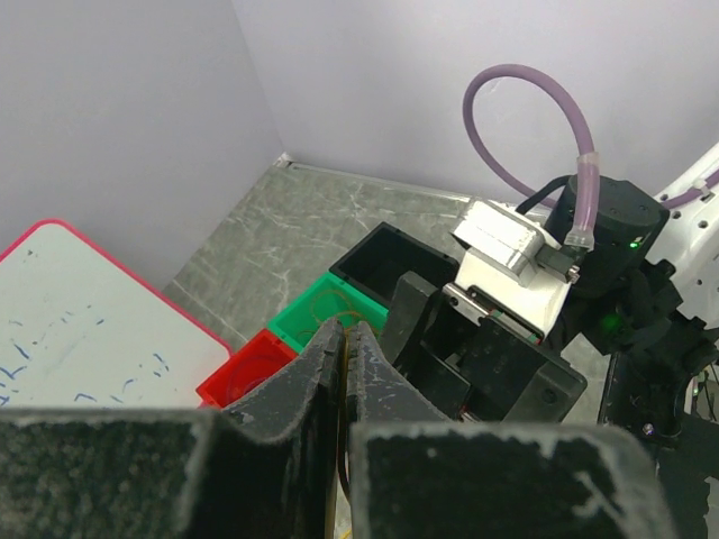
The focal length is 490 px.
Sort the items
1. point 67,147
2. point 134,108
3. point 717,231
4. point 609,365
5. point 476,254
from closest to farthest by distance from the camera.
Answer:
point 476,254 → point 717,231 → point 609,365 → point 67,147 → point 134,108

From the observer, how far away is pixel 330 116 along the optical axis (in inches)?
36.54

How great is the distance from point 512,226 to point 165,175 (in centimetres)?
71.1

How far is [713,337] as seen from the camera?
0.48 metres

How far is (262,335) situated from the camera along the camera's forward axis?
653 millimetres

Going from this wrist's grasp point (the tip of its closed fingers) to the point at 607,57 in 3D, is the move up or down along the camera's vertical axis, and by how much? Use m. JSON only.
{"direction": "up", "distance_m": 0.297}

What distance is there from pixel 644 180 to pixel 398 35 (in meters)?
0.44

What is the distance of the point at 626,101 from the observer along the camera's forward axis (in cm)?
65.8

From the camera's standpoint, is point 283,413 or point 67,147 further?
point 67,147

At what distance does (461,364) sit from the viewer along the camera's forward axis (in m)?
0.29

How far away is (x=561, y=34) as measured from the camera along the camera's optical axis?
633 millimetres

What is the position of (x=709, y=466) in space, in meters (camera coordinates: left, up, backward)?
(-0.387, -0.218, -0.521)

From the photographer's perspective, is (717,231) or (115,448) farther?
(717,231)

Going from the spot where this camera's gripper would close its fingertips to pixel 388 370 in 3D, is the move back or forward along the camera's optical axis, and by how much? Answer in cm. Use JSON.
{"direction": "back", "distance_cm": 4.7}

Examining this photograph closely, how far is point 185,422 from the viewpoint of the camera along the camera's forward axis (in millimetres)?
35

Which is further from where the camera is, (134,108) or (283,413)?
(134,108)

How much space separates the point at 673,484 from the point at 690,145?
0.45 m

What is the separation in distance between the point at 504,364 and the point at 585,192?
0.10m

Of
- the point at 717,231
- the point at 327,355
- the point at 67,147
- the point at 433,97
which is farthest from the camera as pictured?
the point at 433,97

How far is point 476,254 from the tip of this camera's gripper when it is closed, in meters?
0.13

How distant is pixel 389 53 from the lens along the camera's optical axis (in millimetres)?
770

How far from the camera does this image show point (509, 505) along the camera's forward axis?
0.099ft

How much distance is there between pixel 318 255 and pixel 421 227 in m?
0.18

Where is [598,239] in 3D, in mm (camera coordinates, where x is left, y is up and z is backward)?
(-140, 17, -280)

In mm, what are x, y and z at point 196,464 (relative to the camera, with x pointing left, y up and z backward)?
(11, -13, -33)

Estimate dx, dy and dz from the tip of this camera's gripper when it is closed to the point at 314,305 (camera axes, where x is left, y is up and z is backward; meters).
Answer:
(0.061, -0.034, -0.548)

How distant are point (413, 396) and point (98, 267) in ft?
2.04
